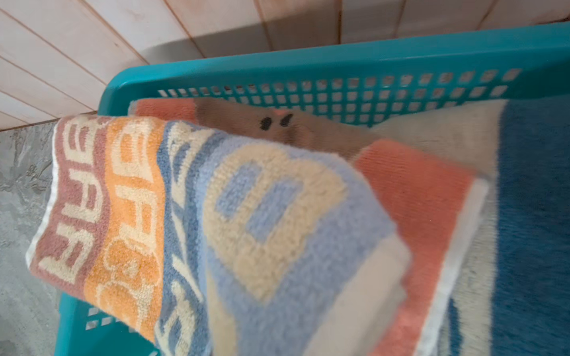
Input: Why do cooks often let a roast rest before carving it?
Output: So it keeps its juices
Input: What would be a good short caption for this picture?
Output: Colourful towels in a teal basket
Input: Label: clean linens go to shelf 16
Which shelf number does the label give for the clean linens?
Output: Shelf 16
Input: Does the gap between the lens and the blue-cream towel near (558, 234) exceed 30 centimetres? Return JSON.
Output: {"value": false}
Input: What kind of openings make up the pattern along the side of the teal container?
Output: Rows of small squarish holes
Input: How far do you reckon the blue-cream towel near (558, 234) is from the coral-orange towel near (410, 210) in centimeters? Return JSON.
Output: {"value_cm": 5.4}
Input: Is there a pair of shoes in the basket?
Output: No, none visible
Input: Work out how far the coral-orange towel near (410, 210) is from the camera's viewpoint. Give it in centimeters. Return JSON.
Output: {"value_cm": 13.9}
